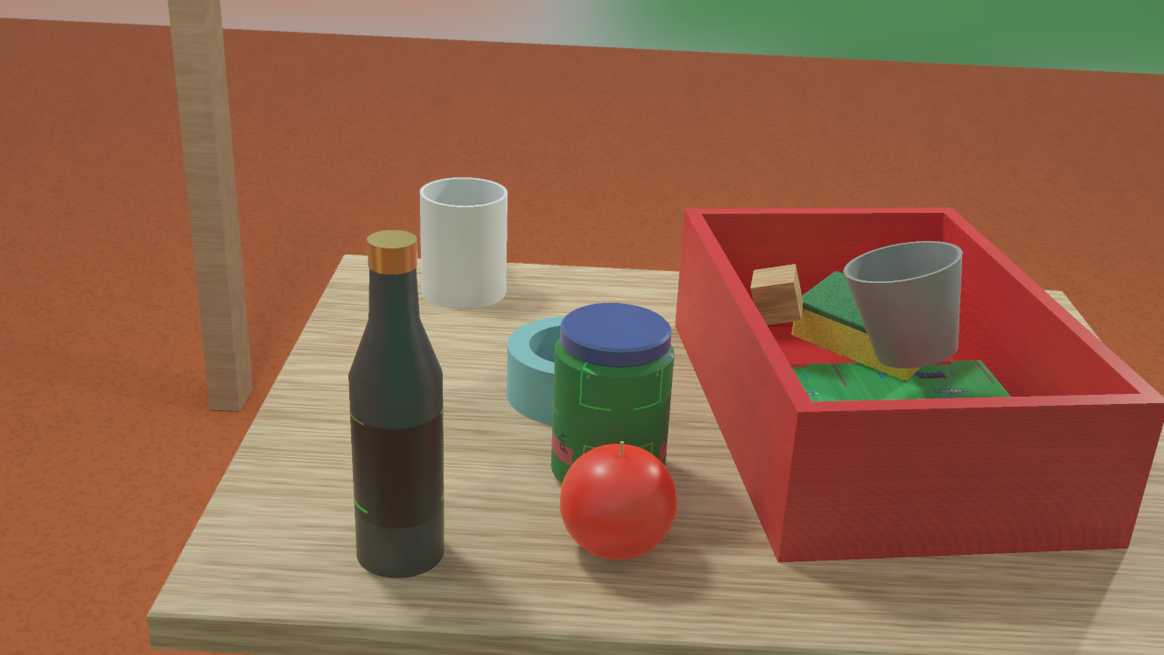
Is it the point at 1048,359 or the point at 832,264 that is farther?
the point at 832,264

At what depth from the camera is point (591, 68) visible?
5.047 meters

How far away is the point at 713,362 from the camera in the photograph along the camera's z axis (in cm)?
103.9

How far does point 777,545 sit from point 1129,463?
9.89 inches

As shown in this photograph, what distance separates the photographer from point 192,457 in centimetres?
227.6

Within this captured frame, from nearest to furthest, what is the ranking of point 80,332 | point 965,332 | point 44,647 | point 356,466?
point 356,466 < point 965,332 < point 44,647 < point 80,332

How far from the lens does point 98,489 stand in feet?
7.111

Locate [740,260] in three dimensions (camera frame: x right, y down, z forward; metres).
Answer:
(0.149, -0.063, 1.160)

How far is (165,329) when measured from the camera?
2743mm

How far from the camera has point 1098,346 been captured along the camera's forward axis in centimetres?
91.4

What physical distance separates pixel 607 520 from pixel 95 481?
1641 mm

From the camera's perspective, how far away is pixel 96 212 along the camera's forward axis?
3369 millimetres

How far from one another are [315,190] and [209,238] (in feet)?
4.439

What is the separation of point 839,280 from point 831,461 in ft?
0.962

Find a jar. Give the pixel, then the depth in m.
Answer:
(611, 382), 0.869 m

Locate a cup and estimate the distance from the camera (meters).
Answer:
(909,306), 0.917 meters

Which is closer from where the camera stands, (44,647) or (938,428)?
(938,428)

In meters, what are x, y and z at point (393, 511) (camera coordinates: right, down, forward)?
(-0.122, 0.119, 0.801)

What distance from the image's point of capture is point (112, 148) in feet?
12.688
